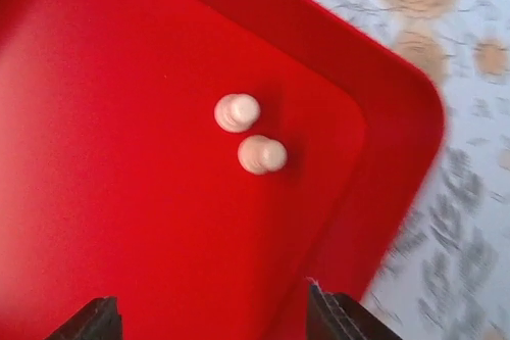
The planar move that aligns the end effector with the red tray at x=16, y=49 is eighty-four millimetres to the left and thirty-nine millimetres up.
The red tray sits one hundred seventy-three millimetres from the camera.
